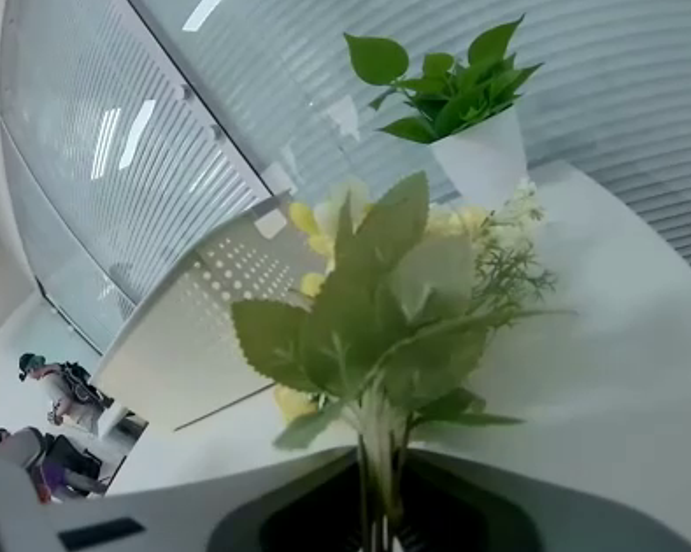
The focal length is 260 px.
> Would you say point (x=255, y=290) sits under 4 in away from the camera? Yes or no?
no
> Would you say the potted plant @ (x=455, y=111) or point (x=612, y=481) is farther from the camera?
potted plant @ (x=455, y=111)
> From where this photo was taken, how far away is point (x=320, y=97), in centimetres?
39.5
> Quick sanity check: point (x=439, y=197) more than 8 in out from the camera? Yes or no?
yes
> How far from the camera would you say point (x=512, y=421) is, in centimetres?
8.9
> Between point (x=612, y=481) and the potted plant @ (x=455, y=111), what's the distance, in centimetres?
29.4
